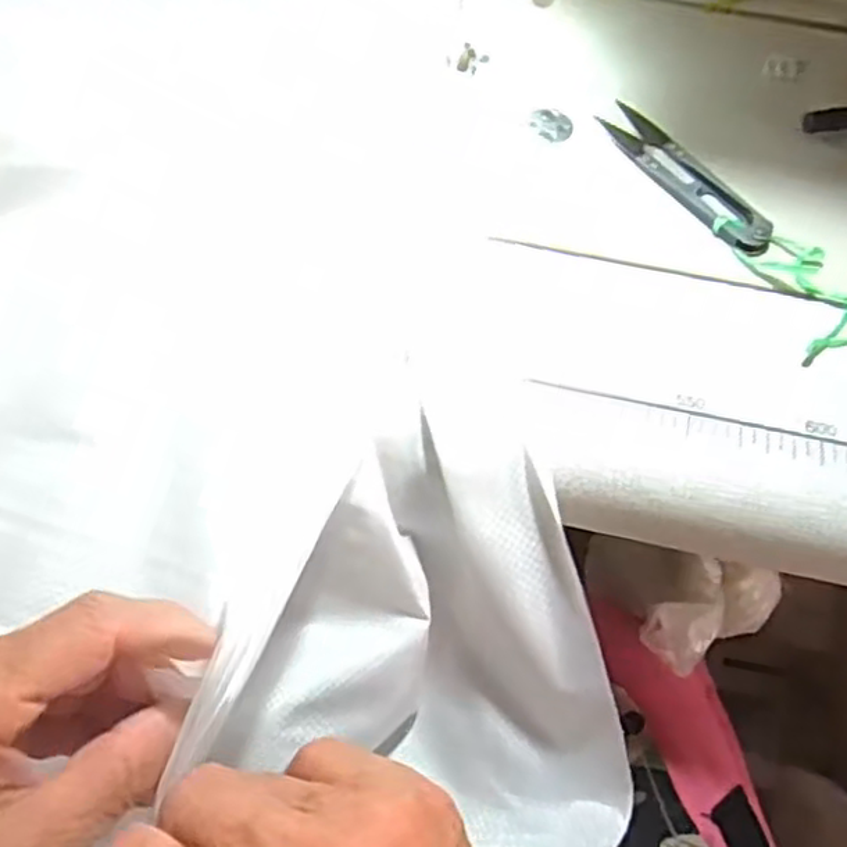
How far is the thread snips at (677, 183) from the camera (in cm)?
37.8
